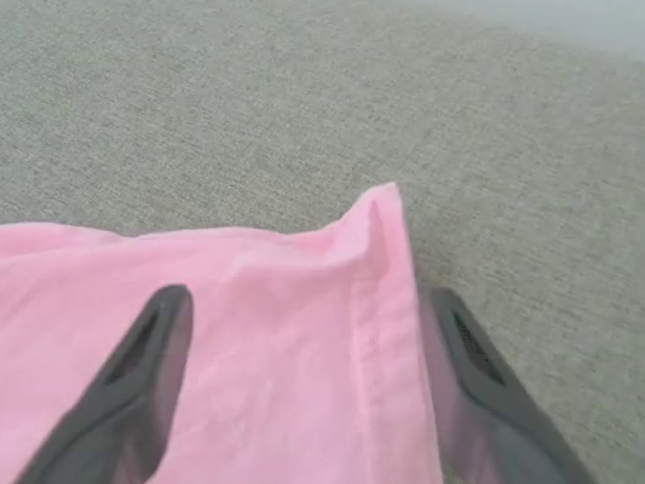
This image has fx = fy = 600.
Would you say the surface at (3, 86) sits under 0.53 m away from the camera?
Yes

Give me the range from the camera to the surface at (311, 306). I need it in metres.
0.183

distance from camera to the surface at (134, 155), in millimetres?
245

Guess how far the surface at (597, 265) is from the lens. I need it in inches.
8.0

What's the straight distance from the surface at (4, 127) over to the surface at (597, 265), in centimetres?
25.0

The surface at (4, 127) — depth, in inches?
10.4

